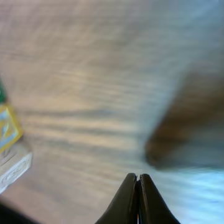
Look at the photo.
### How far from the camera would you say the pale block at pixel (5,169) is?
15.1cm.

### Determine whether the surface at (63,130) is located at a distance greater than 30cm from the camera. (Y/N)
N

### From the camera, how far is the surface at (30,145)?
I'd estimate 15.8cm.

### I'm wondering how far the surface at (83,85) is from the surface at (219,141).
Around 6.3cm, point to point.

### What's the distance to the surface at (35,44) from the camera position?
Roughly 9.8cm.

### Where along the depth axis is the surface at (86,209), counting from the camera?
17.1cm or so.

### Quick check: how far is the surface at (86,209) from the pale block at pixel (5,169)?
7.0cm or so.

